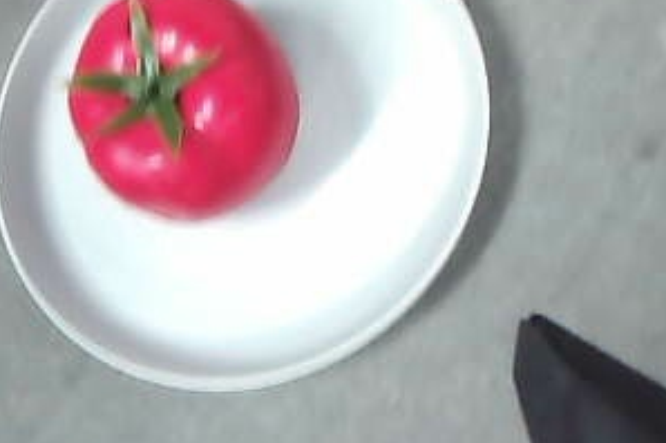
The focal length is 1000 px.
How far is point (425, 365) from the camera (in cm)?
32.8
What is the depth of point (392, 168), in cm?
34.9
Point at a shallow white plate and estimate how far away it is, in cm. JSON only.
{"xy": [253, 296], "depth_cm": 35.1}
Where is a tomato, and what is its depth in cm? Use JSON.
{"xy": [184, 110], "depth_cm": 31.5}
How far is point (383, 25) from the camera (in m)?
0.366
